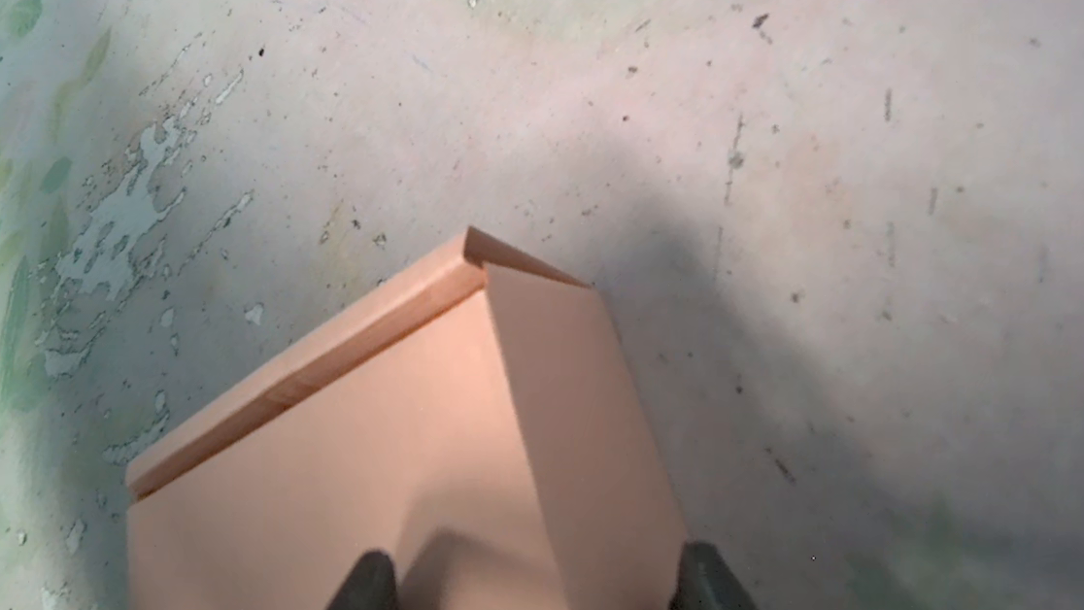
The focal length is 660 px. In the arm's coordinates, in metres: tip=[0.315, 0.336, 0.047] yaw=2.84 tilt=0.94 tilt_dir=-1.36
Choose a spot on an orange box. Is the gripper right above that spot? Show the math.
Orange box: at (437, 434)
Where the gripper would land: (520, 585)
Error right in the image ≈ -0.008 m
Error up in the image ≈ 0.019 m
Image right, in the arm's axes = (cos(yaw), sin(yaw)) = (cos(2.84), sin(2.84)) = (-0.955, 0.297)
Image up, in the arm's axes = (-sin(yaw), cos(yaw)) = (-0.297, -0.955)
Move = error right * image right + error up * image up = -0.008 * (-0.955, 0.297) + 0.019 * (-0.297, -0.955) = (0.002, -0.021) m
Target = tip + move = (0.315, 0.336) + (0.002, -0.021) = (0.317, 0.315) m
Distance to move = sqrt(0.002^2 + (-0.021)^2) = 0.021 m
Lined up (within 0.02 m)? 0.021 >= 0.02, so no
